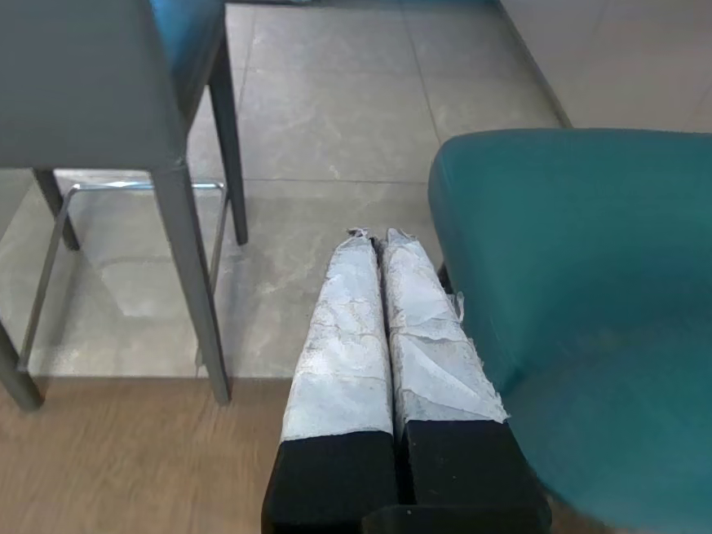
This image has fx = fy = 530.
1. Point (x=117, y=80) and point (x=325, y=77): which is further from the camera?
Point (x=325, y=77)
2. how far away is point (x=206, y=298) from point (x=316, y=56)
Around 140 cm
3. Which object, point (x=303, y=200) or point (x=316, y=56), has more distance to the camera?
Point (x=316, y=56)
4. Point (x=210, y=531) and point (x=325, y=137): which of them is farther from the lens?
Point (x=325, y=137)
